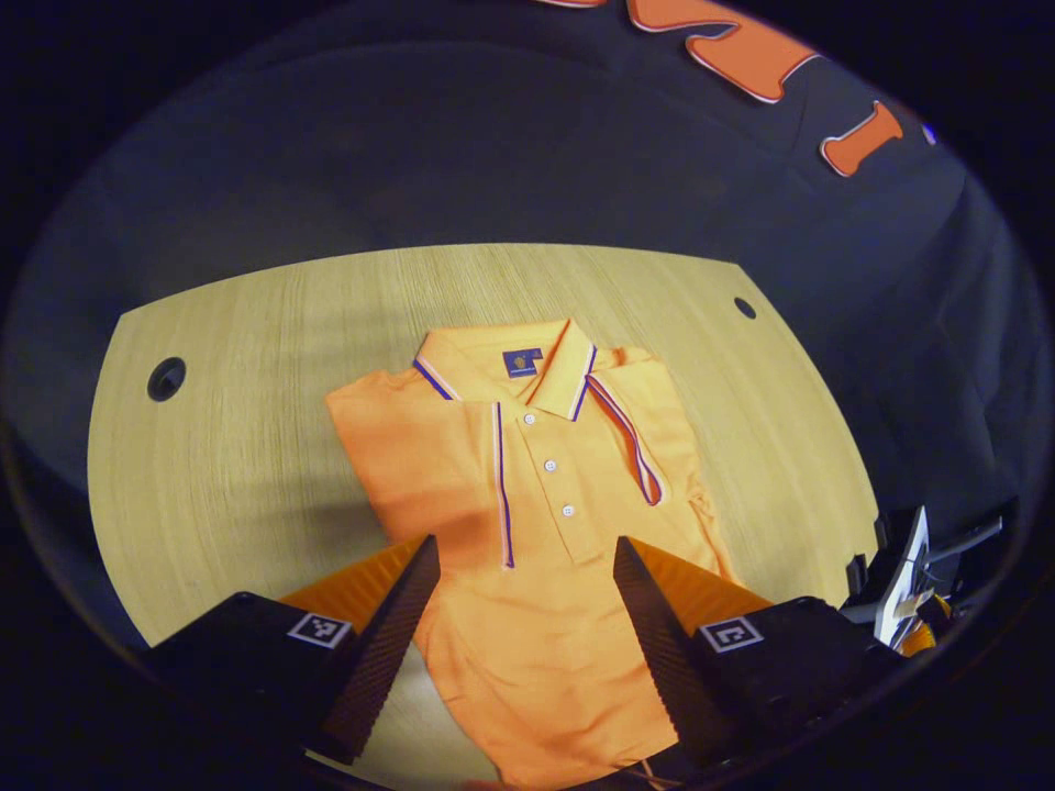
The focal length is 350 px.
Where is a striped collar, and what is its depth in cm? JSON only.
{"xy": [462, 380], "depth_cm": 32.2}
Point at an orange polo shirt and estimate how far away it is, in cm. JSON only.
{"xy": [520, 443], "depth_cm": 31.0}
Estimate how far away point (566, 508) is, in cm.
29.0
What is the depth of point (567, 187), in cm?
34.1
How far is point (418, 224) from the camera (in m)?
0.356
